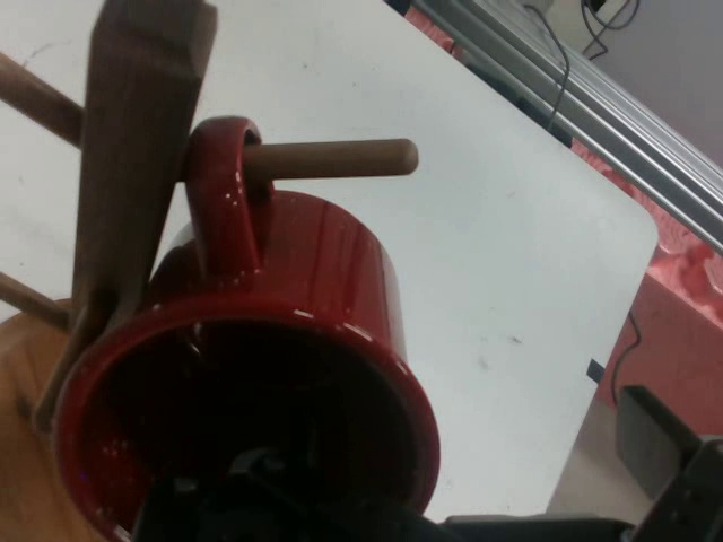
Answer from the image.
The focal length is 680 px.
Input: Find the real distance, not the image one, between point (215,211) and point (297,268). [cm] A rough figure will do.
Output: About 3 centimeters apart.
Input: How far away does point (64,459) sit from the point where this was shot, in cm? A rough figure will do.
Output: About 18 centimeters.
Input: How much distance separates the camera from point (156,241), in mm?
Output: 199 millimeters or so.
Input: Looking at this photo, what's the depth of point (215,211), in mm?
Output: It's roughly 171 millimeters from the lens.
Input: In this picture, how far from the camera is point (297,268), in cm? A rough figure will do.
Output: Somewhere near 18 centimeters.
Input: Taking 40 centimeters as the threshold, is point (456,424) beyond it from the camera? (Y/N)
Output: Y.
